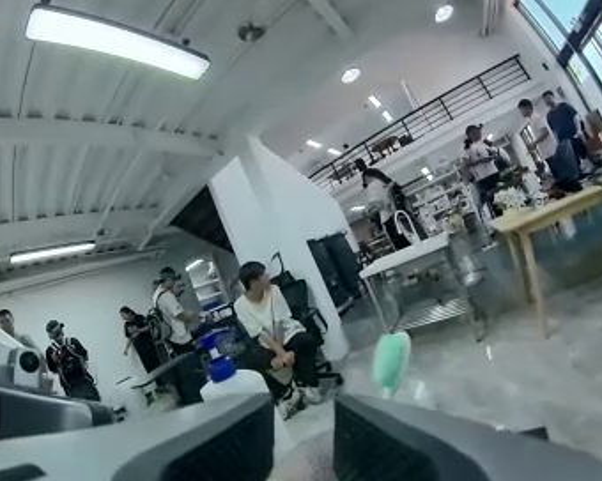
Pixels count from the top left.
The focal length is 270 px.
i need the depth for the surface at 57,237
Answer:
2817 mm
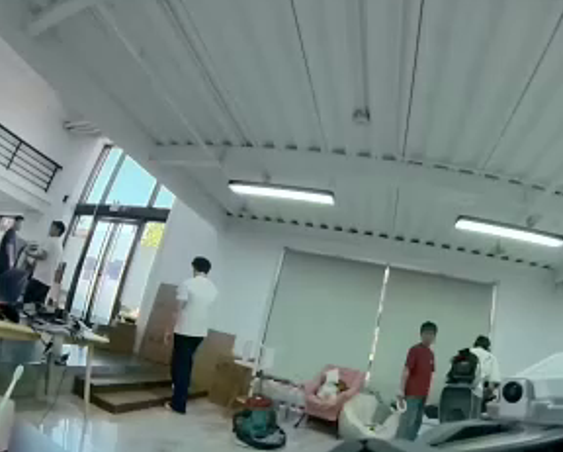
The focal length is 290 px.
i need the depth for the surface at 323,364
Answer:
3787 mm
